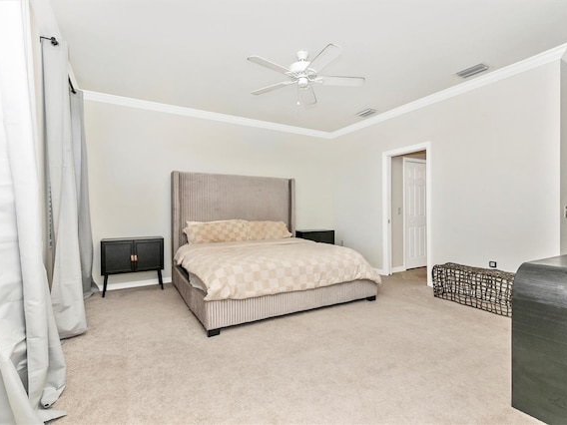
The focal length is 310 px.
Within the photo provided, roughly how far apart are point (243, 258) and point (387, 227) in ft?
9.42

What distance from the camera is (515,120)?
331 cm

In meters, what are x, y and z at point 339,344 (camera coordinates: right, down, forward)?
(0.45, 1.05, 2.43)

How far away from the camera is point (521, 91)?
3.25 meters

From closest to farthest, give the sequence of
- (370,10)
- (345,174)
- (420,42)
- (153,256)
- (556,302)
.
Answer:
(556,302) < (370,10) < (420,42) < (153,256) < (345,174)

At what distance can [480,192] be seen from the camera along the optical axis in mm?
3628

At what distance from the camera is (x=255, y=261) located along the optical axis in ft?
9.63

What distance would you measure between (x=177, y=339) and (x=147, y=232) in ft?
7.53

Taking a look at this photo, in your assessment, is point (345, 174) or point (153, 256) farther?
point (345, 174)

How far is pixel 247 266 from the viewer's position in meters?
2.83

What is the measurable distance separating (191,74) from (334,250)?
256 centimetres

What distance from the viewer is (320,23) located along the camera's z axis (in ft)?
8.28

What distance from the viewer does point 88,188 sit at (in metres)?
3.86

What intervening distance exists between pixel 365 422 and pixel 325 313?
1578 millimetres

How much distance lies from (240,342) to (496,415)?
1.73m

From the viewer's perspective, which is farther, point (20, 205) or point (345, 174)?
point (345, 174)

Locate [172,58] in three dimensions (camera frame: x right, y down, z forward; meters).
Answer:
(-1.12, -1.56, 3.14)

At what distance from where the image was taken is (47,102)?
7.85 feet

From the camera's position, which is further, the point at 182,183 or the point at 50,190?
the point at 182,183

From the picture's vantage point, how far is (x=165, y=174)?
181 inches

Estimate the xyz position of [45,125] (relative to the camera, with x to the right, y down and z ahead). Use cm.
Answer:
(-184, -68, 244)

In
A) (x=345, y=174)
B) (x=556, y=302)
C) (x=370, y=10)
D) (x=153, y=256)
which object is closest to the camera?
(x=556, y=302)

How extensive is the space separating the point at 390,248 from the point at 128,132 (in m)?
4.37
